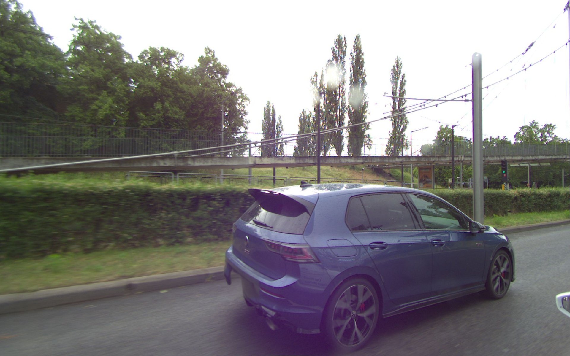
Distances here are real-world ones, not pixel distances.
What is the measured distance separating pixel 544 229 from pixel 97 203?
12.7 m

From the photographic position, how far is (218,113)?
3635cm

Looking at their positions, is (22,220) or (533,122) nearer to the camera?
(22,220)

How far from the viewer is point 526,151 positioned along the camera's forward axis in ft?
104

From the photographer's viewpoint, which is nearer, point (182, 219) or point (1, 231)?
point (1, 231)

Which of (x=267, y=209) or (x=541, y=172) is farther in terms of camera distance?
(x=541, y=172)

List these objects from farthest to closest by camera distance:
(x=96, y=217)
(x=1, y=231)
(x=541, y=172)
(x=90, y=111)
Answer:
(x=541, y=172) > (x=90, y=111) > (x=96, y=217) > (x=1, y=231)

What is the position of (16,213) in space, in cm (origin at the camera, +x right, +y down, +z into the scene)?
(-442, 52, 478)

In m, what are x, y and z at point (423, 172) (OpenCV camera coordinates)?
(11.54, -0.61, 24.72)

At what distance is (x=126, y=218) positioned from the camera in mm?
5691

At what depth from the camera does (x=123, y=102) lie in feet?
102

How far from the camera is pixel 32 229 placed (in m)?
4.88

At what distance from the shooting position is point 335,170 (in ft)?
190

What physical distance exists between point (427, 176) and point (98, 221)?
2430cm

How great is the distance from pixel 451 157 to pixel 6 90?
125ft

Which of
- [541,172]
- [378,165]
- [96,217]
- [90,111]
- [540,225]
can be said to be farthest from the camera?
[541,172]

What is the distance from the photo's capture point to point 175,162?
504 inches

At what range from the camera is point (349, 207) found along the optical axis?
2819 millimetres

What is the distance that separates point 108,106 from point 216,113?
11.6 m

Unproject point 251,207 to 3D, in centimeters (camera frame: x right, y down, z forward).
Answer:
(-29, 21, 235)

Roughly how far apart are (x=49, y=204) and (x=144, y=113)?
31547mm

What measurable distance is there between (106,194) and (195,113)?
33.2 m

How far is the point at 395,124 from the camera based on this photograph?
6785cm
